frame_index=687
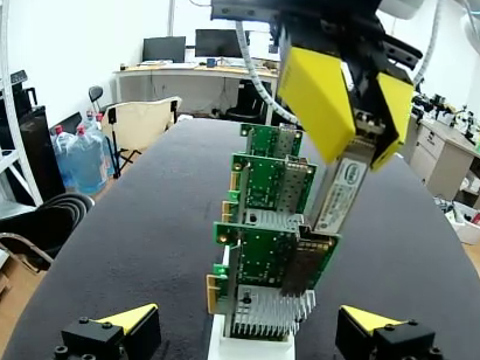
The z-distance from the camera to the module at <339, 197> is 10.3 centimeters.
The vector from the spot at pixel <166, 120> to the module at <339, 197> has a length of 150.5 centimeters.
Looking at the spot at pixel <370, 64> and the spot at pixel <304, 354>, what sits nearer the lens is the spot at pixel <370, 64>.
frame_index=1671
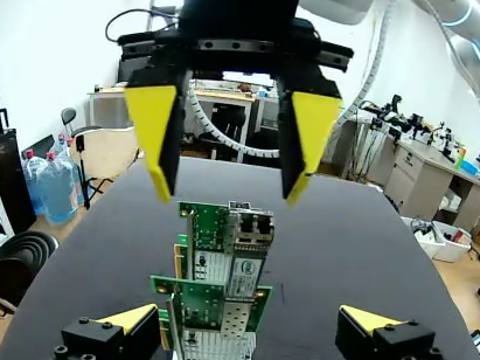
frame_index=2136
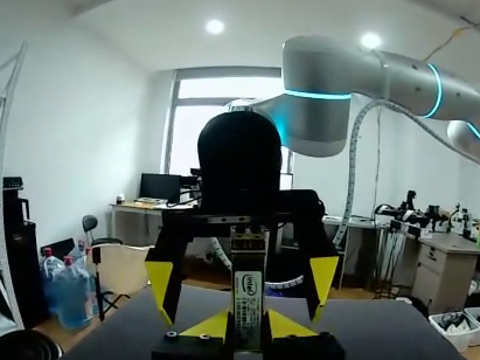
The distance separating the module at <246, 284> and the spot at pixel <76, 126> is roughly 255.0 centimeters.
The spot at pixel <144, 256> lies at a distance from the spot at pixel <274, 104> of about 118.6 centimeters.
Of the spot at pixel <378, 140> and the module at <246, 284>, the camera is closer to the module at <246, 284>.
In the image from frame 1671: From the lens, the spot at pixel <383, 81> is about 243.9 centimeters away.
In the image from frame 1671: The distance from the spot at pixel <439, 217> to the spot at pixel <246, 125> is 203.5 centimeters.
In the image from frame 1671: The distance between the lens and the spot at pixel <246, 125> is 228.7 centimeters.
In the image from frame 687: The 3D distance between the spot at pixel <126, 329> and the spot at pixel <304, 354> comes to 18.8 centimeters.
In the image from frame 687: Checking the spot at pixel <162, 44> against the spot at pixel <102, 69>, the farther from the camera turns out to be the spot at pixel <162, 44>.
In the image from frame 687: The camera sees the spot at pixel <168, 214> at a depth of 34.4 centimeters.
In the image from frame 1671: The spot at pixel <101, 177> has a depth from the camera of 134.3 centimeters.
